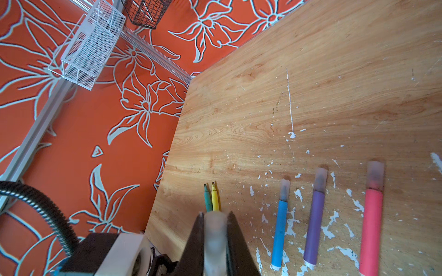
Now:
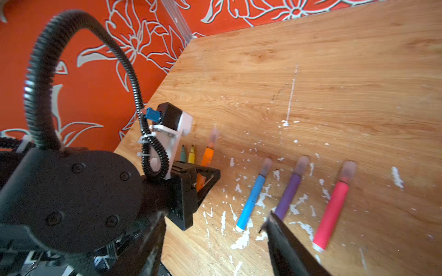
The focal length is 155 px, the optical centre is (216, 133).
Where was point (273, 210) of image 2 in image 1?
[305, 238]
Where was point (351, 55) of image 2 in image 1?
[338, 39]
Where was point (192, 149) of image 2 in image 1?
[213, 187]
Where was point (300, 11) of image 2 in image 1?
[276, 15]
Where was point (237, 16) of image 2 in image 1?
[221, 45]
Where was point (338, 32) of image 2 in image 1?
[318, 21]
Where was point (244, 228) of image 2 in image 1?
[281, 264]
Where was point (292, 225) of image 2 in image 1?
[331, 252]
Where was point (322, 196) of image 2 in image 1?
[355, 209]
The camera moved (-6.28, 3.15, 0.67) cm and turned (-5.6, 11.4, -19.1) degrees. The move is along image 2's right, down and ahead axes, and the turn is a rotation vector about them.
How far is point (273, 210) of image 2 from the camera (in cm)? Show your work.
Same point in image 1: (305, 238)
Lens distortion: small, but non-square pixels can throw off triangulation
Estimated depth ≈ 26.6 cm
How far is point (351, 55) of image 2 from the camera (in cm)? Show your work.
Same point in image 1: (338, 39)
Lens distortion: small, but non-square pixels can throw off triangulation
Estimated depth ≈ 34.0 cm
